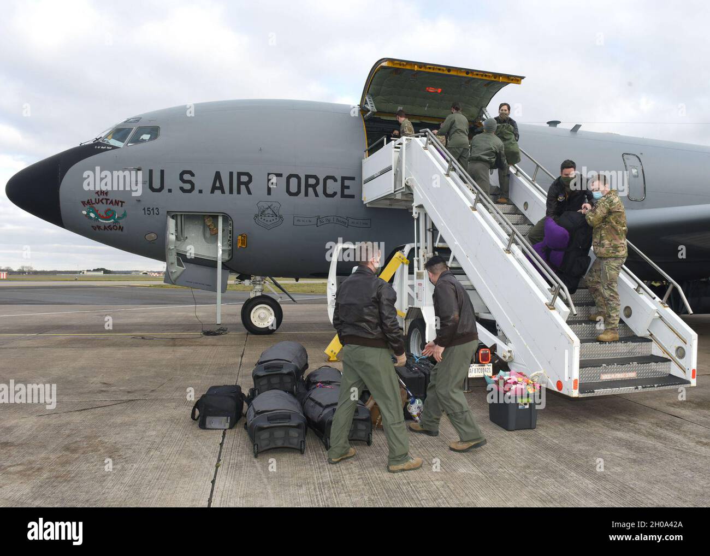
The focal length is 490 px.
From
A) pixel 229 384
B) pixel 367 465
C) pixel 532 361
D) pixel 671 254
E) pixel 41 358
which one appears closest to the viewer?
pixel 367 465

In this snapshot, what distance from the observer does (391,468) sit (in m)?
4.22

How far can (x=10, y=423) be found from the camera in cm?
542

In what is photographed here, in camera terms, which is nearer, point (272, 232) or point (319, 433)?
point (319, 433)

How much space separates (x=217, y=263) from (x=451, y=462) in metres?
7.66

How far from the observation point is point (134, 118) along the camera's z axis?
10461mm

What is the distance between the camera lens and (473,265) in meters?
6.88

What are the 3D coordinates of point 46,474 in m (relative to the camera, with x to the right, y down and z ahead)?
(-2.60, 1.66, 4.08)

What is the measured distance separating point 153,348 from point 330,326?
607cm

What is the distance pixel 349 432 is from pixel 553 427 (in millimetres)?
2479

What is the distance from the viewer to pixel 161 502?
3605 millimetres

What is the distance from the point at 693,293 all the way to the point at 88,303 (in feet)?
80.1

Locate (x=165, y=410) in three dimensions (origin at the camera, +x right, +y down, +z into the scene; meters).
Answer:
(-2.31, 1.61, 5.91)

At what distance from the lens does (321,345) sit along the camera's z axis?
11172 millimetres

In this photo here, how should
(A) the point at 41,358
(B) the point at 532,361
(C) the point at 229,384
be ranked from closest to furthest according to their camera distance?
(B) the point at 532,361
(C) the point at 229,384
(A) the point at 41,358

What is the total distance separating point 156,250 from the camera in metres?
10.5

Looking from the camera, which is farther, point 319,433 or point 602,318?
point 602,318

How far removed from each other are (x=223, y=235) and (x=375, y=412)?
6.44 metres

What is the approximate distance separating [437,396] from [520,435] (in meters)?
1.17

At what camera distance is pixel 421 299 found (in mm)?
7965

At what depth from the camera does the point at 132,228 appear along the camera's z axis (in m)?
10.1

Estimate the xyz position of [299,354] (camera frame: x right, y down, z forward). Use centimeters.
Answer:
(-76, 105, 668)
